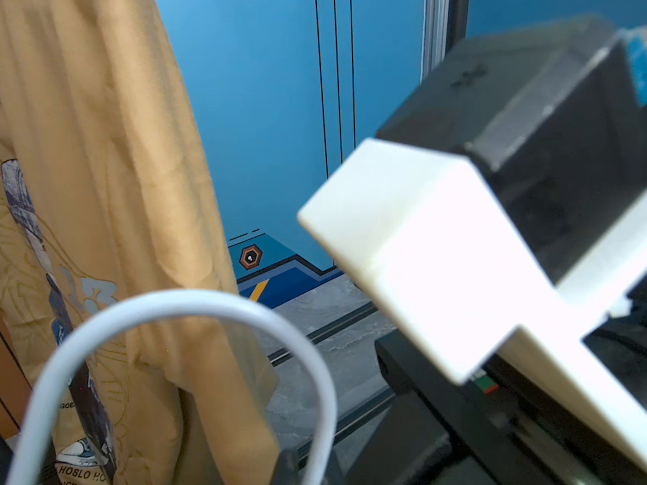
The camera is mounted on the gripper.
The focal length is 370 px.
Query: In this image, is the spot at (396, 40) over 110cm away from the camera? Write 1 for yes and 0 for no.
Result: 0
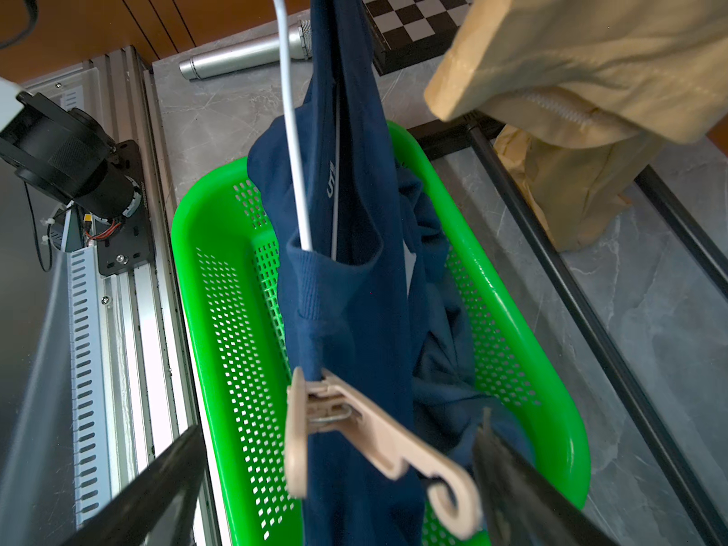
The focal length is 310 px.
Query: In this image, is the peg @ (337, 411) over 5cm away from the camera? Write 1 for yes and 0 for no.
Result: 1
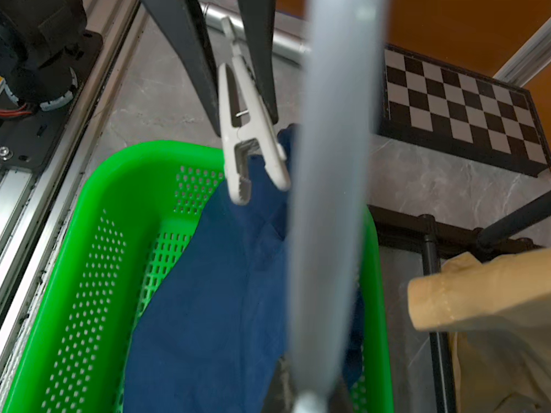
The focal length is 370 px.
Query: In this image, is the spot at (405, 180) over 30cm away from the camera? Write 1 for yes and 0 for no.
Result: 1
